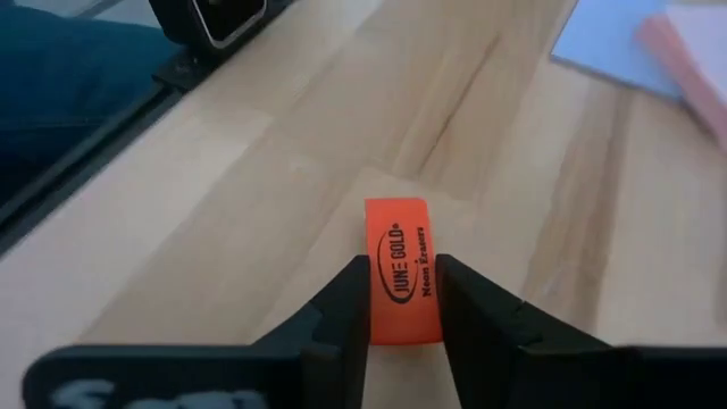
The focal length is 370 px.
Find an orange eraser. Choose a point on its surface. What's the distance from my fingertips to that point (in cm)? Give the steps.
Where the fingertips would meet: pixel (401, 269), depth: about 10.9 cm
Orange eraser: pixel (404, 306), depth: about 9.9 cm
Forward = object depth - fingertip depth = 9.9 - 10.9 = -1.0 cm
Right of the fingertips: about 0.0 cm
Down from the fingertips: about 0.8 cm
Distance = sqrt(forward^2 + right^2 + down^2) = sqrt((-1.0)^2 + 0.0^2 + 0.8^2) = 1.3 cm
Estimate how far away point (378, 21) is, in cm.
19.9
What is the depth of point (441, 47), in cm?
18.8
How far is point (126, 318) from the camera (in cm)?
11.4
